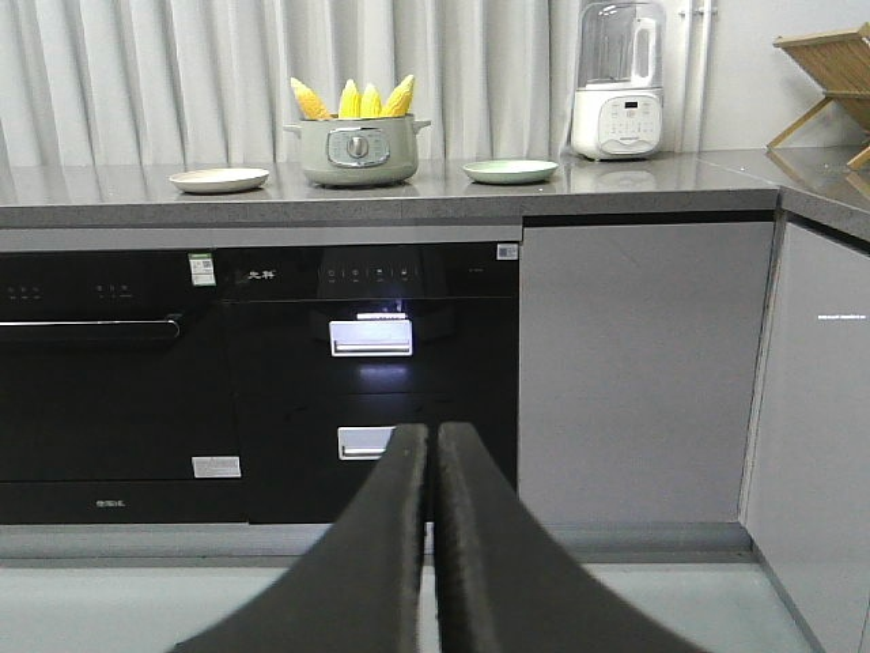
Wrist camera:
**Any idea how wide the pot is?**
Maybe 12 cm.

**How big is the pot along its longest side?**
Around 23 cm, longest side.

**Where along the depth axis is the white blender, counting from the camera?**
156 cm from the camera.

